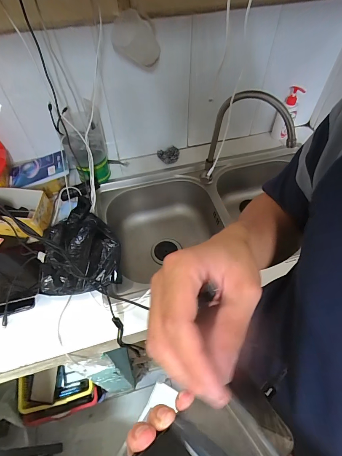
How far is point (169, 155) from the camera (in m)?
0.89
